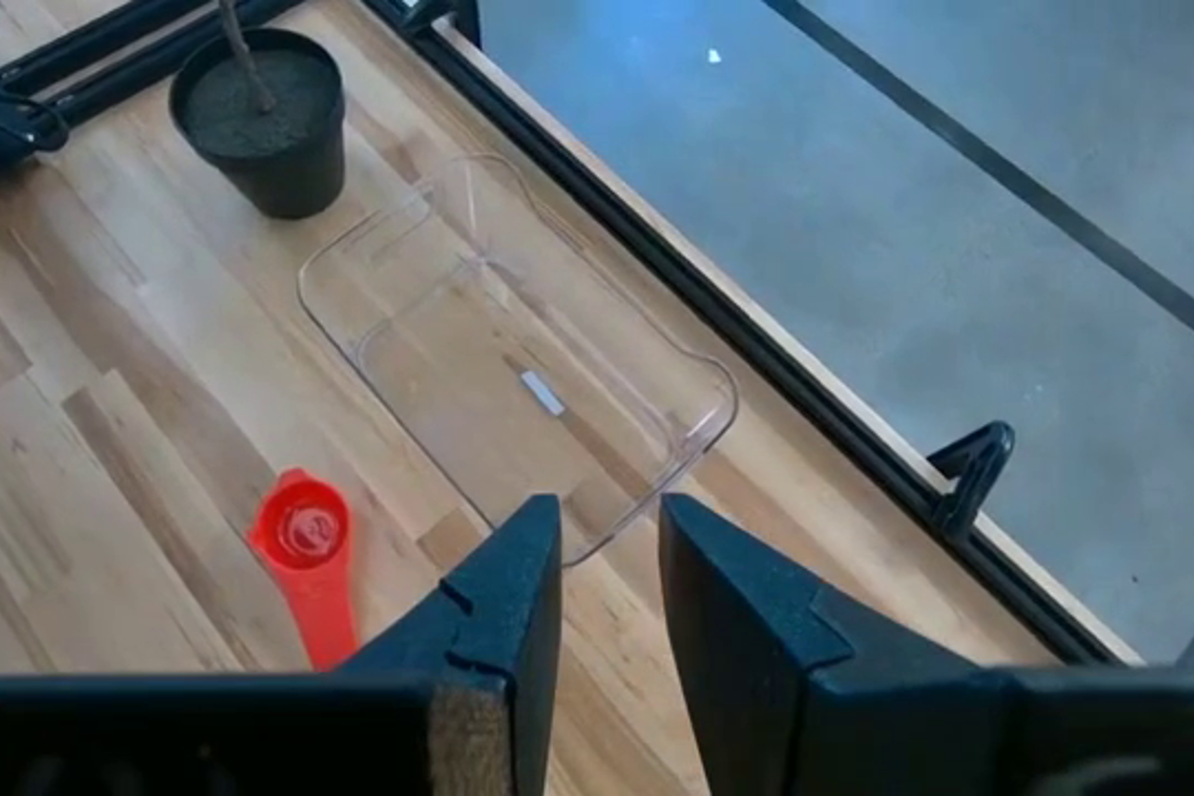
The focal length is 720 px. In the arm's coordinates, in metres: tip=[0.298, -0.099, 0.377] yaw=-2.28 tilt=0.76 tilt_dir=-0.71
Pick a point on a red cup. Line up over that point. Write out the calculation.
Red cup: at (299, 538)
Spot straight below the gripper: (563, 663)
Gap right in the image ≈ -0.178 m
Gap up in the image ≈ 0.077 m
Image right, in the arm's axes = (cos(yaw), sin(yaw)) = (cos(-2.28), sin(-2.28)) = (-0.651, -0.759)
Image up, in the arm's axes = (-sin(yaw), cos(yaw)) = (0.759, -0.651)
Move = gap right · image right + gap up · image up = -0.178 · (-0.651, -0.759) + 0.077 · (0.759, -0.651) = (0.174, 0.085) m
Goal = tip + move = (0.298, -0.099) + (0.174, 0.085) = (0.472, -0.014) m
Distance to move = √(0.174² + 0.085²) = 0.194 m
Lined up before the move (within 0.02 m)? 0.194 ≥ 0.02, so no
